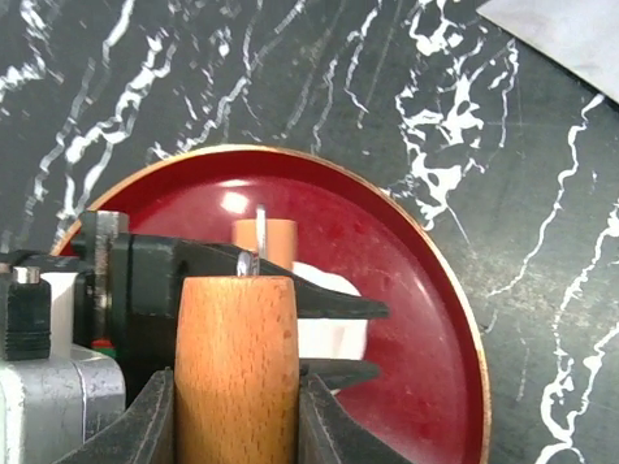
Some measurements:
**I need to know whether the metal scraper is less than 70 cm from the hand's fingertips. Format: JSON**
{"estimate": true}

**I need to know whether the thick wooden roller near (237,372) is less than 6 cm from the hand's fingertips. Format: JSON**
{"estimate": true}

